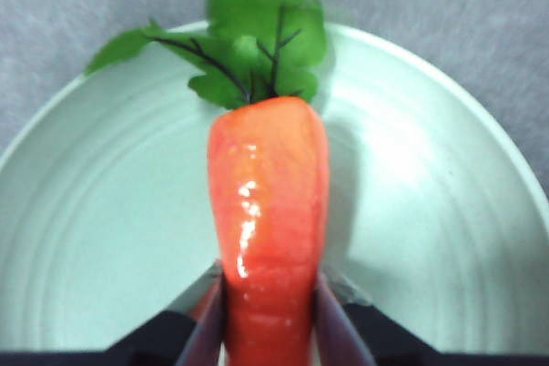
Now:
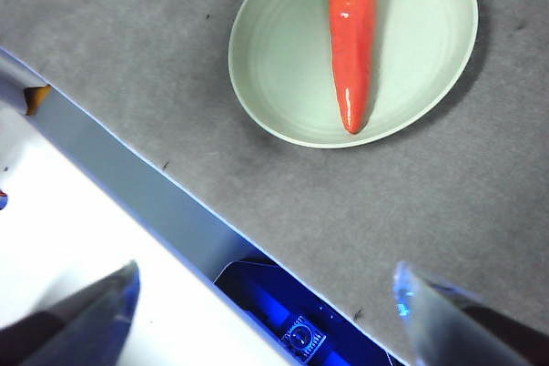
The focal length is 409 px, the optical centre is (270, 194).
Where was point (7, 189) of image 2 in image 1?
out of view
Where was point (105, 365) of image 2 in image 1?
on the gripper
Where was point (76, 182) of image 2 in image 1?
out of view
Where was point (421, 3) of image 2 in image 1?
[398, 195]
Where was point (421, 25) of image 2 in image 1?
[406, 251]
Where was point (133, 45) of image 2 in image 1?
out of view
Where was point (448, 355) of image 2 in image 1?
on the gripper
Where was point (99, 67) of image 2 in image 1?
out of view
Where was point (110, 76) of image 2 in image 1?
out of view
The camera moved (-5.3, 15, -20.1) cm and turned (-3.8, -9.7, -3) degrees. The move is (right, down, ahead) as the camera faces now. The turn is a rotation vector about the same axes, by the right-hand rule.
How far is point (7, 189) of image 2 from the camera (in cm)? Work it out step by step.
In image 1: out of view, so can't triangulate
Estimated depth ~ 44.5 cm
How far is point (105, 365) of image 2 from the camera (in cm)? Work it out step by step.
In image 1: it moves with the camera, so can't triangulate
Estimated depth ~ 5.5 cm
